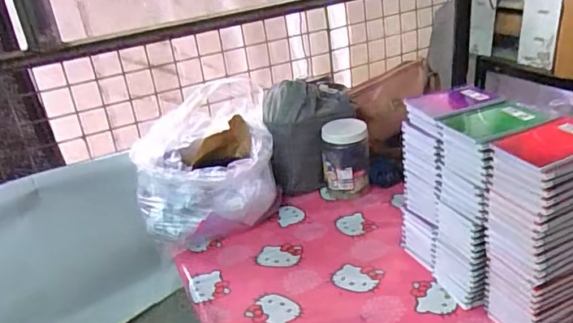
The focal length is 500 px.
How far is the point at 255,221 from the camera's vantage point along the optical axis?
1.028m

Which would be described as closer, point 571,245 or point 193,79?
point 571,245

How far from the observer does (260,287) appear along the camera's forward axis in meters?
0.878

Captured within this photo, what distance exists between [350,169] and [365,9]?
443 millimetres

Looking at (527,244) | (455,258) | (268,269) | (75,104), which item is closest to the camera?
(527,244)

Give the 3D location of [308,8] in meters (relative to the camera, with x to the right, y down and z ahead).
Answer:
(0.052, -0.354, 1.170)

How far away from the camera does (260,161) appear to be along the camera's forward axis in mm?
1008

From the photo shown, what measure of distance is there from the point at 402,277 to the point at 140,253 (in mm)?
599

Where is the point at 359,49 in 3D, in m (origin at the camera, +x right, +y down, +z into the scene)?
(0.188, -0.286, 1.293)

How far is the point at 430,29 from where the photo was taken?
4.452ft

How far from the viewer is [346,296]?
0.836 m

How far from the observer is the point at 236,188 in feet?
3.257

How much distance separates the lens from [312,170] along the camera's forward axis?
1105 millimetres

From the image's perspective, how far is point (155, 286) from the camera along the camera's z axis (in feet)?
3.741

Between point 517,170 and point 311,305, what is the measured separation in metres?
0.393

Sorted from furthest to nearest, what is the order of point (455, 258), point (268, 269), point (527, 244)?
point (268, 269) > point (455, 258) > point (527, 244)

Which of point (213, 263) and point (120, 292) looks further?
point (120, 292)

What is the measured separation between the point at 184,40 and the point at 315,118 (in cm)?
32.4

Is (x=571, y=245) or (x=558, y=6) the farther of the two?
(x=558, y=6)

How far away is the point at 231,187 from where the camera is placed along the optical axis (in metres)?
0.988

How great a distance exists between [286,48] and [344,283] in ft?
1.938

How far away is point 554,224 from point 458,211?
0.484 feet

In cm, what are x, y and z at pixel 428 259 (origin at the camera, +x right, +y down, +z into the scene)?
(24.1, 16.6, 85.7)
